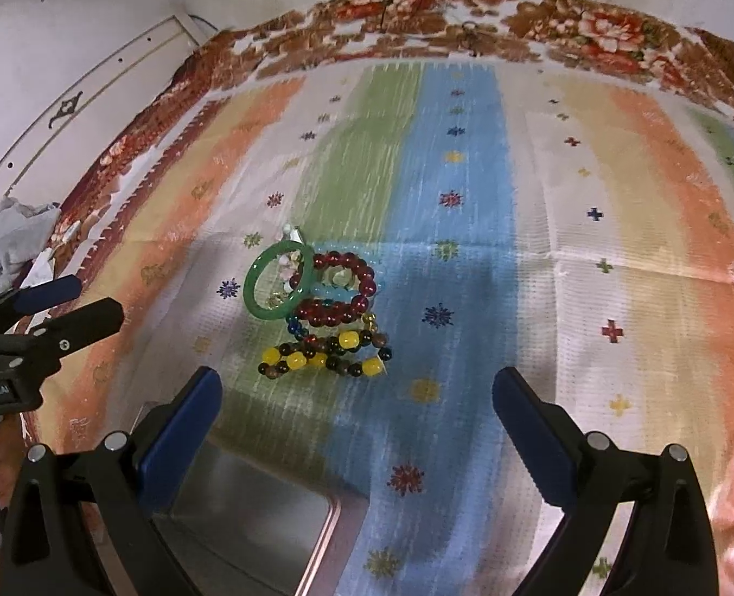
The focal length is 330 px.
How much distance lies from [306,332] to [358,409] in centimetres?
7.5

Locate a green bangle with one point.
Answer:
(252,297)

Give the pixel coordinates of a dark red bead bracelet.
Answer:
(343, 288)

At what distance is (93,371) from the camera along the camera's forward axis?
270mm

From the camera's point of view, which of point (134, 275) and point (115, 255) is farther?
point (115, 255)

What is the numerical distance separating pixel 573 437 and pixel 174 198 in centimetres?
50.6

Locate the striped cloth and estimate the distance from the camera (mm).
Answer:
[631,252], 224 mm

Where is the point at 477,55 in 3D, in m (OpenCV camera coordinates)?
(0.208, -0.441, 0.466)

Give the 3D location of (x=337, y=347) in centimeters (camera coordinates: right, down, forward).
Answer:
(-2.1, 3.6, 23.9)

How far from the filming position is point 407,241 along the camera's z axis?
0.280 metres

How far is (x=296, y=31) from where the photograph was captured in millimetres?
679

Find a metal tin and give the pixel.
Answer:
(250, 519)

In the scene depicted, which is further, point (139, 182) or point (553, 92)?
point (139, 182)

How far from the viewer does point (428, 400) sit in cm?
20.9

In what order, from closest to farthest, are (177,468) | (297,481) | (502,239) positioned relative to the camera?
(177,468)
(297,481)
(502,239)

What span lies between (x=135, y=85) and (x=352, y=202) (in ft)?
3.271

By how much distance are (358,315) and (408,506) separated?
14.4cm

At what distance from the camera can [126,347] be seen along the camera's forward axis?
27.8 centimetres

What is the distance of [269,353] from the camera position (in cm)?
25.1

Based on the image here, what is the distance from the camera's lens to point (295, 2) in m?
0.742

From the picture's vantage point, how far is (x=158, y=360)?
0.868 ft
